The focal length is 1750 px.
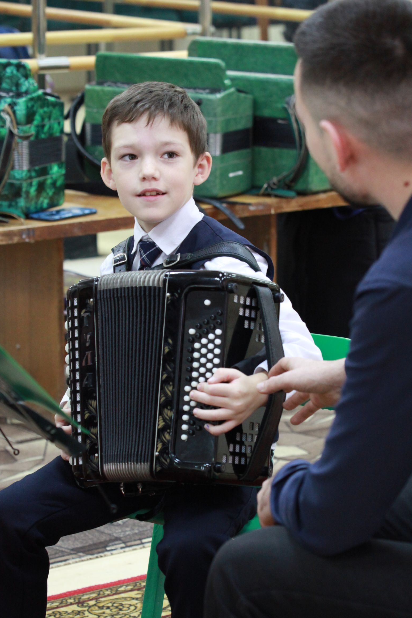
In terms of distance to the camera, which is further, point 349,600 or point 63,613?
point 63,613

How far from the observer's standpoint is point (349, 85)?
2121 millimetres

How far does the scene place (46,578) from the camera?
9.90ft

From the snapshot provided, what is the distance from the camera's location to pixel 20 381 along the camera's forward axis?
2073 millimetres

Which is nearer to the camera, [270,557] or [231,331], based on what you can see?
[270,557]

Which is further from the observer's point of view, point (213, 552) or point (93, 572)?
point (93, 572)

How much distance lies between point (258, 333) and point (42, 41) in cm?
342

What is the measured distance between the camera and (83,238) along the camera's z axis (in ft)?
30.1

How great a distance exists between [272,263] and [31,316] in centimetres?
244

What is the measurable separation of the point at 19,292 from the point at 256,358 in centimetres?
285

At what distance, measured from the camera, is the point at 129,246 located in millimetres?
3331

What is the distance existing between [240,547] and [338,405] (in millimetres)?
317

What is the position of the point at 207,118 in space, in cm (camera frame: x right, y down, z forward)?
(0, -60, 558)

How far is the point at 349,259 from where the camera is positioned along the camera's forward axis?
5976 mm

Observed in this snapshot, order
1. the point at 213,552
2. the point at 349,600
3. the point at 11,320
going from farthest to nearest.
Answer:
the point at 11,320 > the point at 213,552 > the point at 349,600

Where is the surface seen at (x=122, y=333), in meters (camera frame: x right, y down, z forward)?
(-0.14, 0.04, 2.93)

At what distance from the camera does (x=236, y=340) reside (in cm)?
283

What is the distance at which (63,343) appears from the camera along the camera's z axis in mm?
5531

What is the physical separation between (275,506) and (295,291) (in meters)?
3.99

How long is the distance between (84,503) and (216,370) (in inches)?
15.3

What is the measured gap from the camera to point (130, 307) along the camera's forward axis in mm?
2909

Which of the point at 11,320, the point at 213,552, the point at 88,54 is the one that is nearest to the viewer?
the point at 213,552

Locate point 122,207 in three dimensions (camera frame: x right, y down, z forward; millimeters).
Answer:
(-262, -319, 5541)
